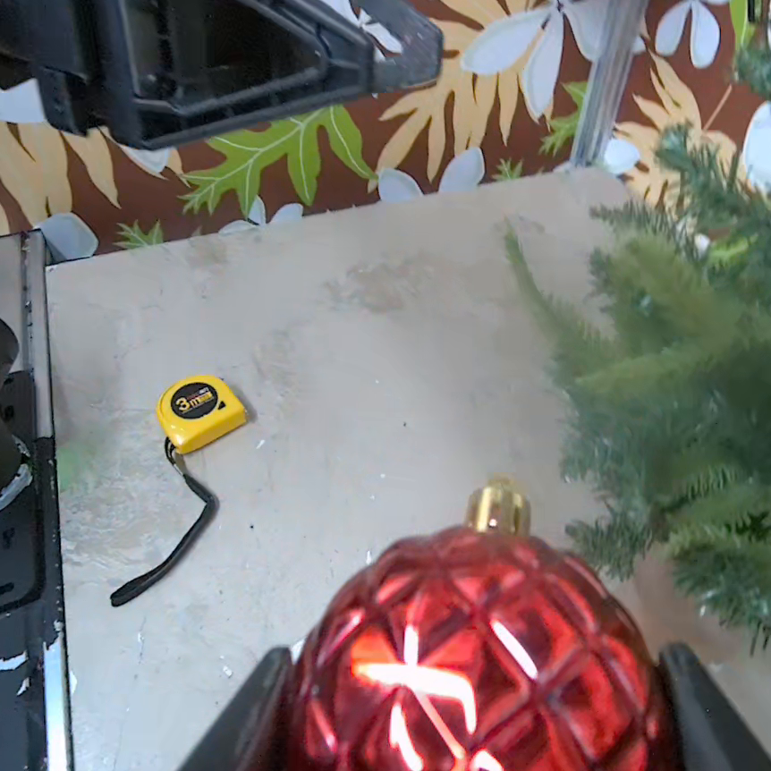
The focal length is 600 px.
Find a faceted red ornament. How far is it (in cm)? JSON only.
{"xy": [481, 725], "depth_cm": 6.8}
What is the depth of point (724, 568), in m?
0.224
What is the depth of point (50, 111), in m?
0.187
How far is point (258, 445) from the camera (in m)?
0.493
